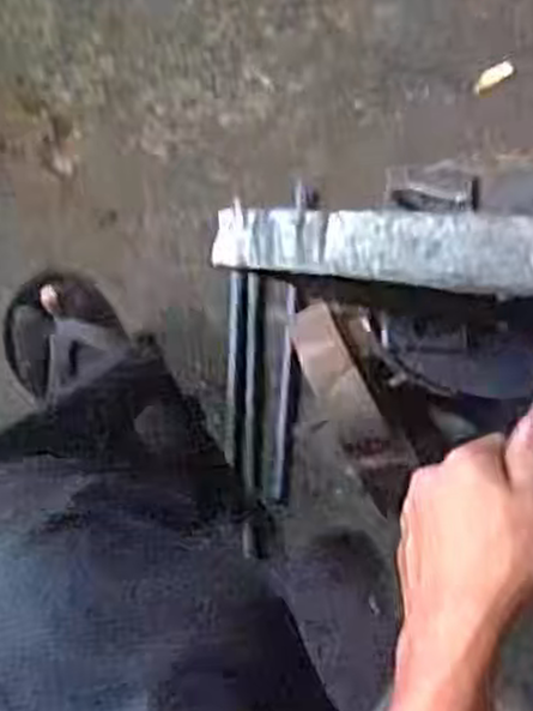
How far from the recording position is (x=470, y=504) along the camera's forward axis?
45.2 centimetres

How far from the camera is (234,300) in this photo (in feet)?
2.973

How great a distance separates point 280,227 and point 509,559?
24.5cm

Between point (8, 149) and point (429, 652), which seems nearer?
point (429, 652)

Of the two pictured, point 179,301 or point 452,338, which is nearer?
point 452,338

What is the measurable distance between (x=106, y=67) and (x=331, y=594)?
1.910 ft

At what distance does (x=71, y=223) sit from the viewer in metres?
0.973

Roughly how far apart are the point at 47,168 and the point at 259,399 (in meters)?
0.338

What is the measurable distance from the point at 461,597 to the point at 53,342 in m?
0.504

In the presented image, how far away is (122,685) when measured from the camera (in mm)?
380

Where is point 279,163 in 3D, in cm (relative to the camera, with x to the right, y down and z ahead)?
(1.4, -18.8, 93.1)

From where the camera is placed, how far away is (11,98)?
3.335 ft

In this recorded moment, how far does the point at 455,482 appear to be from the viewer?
465mm

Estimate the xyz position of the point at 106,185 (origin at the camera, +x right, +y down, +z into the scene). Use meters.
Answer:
(-0.164, -0.173, 0.973)

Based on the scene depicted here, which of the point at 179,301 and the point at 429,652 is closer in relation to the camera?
the point at 429,652

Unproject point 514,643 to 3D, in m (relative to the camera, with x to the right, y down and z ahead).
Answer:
(0.225, 0.261, 0.826)

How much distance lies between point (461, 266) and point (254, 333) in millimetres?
389

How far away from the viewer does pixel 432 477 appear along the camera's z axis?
0.478 meters

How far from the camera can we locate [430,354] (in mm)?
689

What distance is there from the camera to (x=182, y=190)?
0.949 metres

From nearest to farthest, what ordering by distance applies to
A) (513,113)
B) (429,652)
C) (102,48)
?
(429,652)
(513,113)
(102,48)

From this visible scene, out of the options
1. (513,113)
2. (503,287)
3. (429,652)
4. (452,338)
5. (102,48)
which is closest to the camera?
(429,652)

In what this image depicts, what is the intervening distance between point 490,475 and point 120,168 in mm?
629
